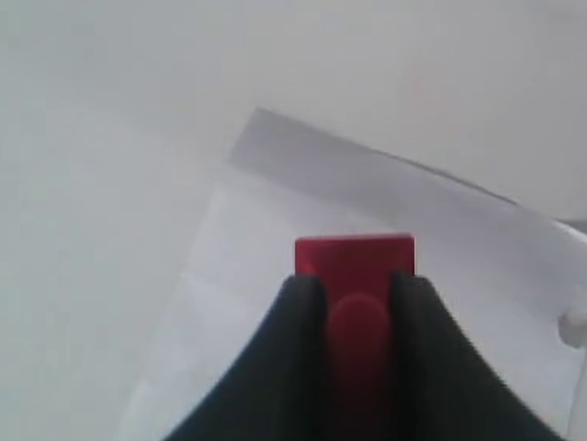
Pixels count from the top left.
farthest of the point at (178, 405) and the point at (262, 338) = the point at (178, 405)
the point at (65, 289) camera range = 24.5 cm
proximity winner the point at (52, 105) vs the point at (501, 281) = the point at (501, 281)
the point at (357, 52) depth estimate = 23.0 cm
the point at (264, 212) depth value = 23.3 cm
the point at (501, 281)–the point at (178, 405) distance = 9.9 cm
